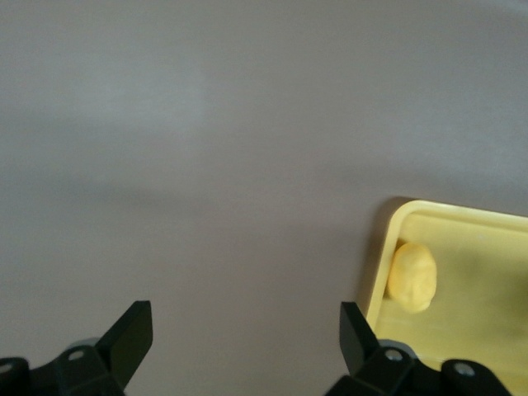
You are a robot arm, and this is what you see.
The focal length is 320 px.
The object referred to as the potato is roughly 3 in long.
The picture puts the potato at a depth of 16 in.
